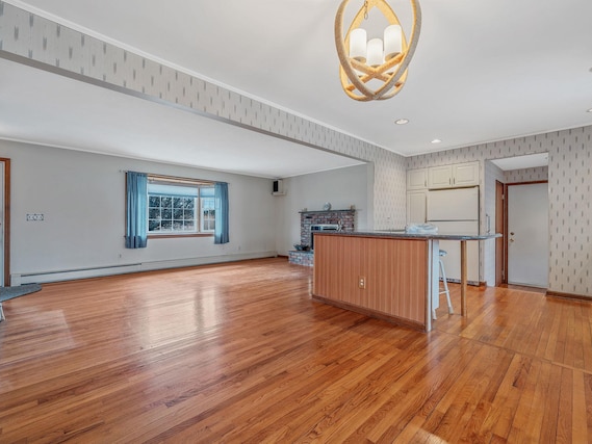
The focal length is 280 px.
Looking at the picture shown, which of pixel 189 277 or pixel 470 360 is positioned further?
pixel 189 277

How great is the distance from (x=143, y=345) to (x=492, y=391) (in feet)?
9.01

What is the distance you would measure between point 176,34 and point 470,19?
2.17m

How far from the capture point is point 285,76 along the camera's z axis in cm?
278

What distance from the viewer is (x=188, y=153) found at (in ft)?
19.2

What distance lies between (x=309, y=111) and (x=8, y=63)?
9.64ft

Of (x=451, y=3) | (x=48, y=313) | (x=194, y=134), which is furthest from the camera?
(x=194, y=134)

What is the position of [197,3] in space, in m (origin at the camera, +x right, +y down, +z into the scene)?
(-0.65, -1.44, 1.89)

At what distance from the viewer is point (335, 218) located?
7327mm

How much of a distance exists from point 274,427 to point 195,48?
2.78 meters

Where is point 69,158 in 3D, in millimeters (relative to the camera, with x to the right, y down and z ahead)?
(-4334, -1218, 5602)

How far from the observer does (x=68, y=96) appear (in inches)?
130

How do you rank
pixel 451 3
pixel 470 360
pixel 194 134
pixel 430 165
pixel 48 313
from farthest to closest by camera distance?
pixel 430 165 > pixel 194 134 > pixel 48 313 > pixel 470 360 > pixel 451 3

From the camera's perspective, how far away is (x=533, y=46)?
2210 millimetres

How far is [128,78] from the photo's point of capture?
2.38m

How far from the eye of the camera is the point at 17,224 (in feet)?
16.7

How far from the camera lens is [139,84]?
2.44m

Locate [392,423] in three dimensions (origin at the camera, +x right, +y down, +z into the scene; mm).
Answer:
(530, 1100, 1512)

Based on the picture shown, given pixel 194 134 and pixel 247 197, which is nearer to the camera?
pixel 194 134

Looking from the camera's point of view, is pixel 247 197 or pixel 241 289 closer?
pixel 241 289

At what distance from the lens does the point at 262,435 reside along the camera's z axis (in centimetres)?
146

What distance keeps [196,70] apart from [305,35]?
1.14 meters

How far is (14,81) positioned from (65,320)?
2.55 m
